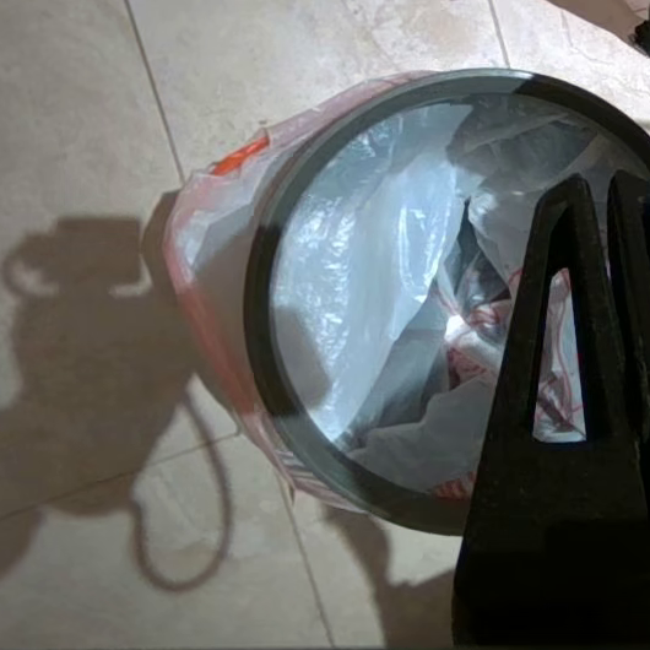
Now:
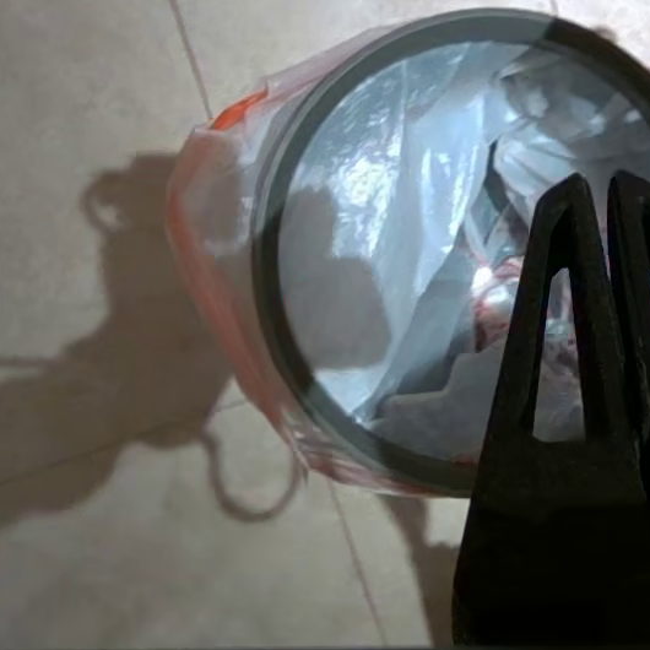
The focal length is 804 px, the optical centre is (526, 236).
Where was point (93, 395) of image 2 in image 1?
[57, 441]
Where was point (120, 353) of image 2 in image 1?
[85, 399]
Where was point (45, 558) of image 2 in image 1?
[3, 609]
